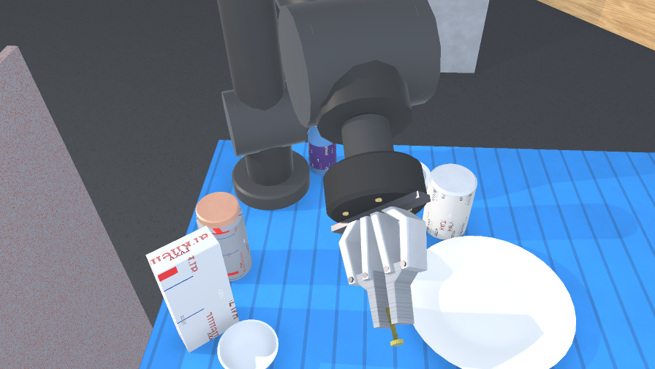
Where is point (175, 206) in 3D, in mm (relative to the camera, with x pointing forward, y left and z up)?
(2109, 623, -89)

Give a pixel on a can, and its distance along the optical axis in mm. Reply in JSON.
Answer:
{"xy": [449, 200], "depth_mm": 787}

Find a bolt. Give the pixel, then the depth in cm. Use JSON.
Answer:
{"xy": [394, 332], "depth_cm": 37.3}

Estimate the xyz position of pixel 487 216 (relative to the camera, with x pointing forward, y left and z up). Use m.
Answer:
(0.891, -0.277, -0.055)

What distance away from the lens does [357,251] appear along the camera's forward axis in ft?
1.36

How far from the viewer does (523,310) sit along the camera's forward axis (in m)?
0.75

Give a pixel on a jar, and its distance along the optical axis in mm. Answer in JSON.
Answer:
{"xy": [226, 230], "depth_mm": 718}

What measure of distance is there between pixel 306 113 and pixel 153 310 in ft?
4.96

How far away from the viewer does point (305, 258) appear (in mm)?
831

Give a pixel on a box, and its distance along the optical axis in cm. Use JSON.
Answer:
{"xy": [195, 287], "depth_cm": 64.3}

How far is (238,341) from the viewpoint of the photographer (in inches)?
28.36

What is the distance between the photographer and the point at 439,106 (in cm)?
257.8

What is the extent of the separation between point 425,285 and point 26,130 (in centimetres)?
79.4

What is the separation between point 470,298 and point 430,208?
15.1 centimetres

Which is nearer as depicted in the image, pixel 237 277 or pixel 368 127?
pixel 368 127

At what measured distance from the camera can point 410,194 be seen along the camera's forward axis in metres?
0.38

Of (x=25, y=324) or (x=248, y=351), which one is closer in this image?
(x=248, y=351)

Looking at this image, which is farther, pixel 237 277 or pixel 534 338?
pixel 237 277

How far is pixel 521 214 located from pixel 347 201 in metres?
0.60

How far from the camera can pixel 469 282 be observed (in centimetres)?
78.7

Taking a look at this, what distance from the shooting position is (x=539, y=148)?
2332mm
